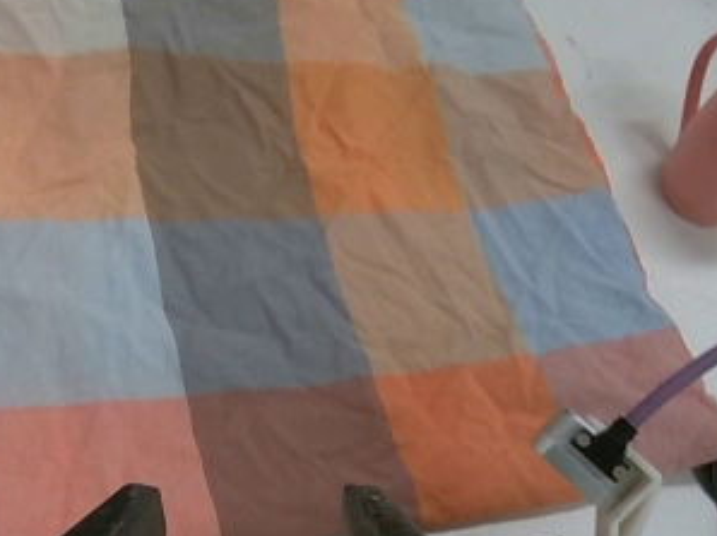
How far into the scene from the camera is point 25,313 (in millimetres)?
441

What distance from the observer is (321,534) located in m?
0.440

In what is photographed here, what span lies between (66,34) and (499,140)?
273 millimetres

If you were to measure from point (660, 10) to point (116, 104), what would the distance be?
48.7 centimetres

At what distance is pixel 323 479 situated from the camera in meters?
0.452

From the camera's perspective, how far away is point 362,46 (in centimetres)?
61.3

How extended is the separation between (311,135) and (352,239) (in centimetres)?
7.0

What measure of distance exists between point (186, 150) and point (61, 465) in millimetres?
197

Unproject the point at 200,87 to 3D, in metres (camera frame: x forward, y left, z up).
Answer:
(0.548, 0.091, 0.101)

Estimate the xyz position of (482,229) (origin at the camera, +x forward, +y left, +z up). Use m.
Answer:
(0.587, -0.074, 0.022)

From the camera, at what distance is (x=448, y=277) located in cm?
55.4

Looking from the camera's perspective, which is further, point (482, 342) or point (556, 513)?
point (482, 342)

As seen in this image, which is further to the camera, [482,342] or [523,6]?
[523,6]

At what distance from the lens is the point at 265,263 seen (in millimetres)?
509

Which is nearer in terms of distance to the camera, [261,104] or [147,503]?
[147,503]

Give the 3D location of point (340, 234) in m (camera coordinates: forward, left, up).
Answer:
(0.540, 0.011, 0.018)

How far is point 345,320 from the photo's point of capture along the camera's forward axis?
0.508 meters

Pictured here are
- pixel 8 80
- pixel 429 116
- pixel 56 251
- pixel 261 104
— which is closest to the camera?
pixel 56 251

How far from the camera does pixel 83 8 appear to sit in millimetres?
530

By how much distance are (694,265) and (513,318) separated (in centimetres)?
17.3

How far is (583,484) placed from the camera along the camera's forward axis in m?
0.379

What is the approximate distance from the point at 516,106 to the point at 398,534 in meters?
0.555

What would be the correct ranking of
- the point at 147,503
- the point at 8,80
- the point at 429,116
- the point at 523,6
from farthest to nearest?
the point at 523,6 → the point at 429,116 → the point at 8,80 → the point at 147,503
